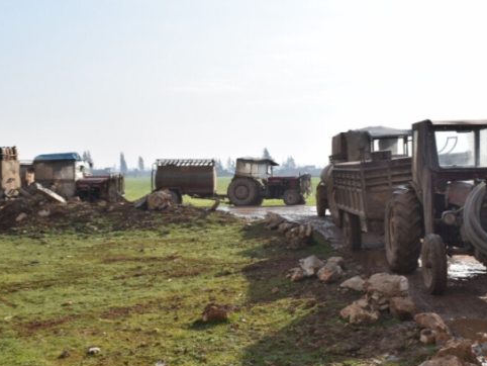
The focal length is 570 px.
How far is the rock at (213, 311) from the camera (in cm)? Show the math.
Opposite edges: (201, 313), (228, 313)
True size ≈ 38.7 cm
Apparent size = 228 - 201 = 27 px
Depth = focal length · true size / apparent size = 570 · 38.7 / 27 = 817.0 cm
